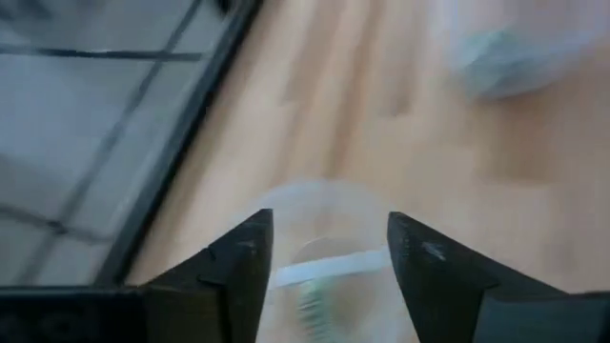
[request] I'd like the distance from the camera to point (16,43). Answer in mm. No need to be exact. Format: JSON
[reply] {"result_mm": 2249}
[request] Can you measure point (356,267) to point (418,292), in mm? No need to be exact. Format: JSON
[reply] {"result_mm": 126}
[request] Is it more than 80 millimeters from the camera to point (540,224)? Format: JSON
[reply] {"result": true}
[request] Determine whether point (412,296) is positioned farther from the camera than point (356,267). Format: JSON
[reply] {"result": false}
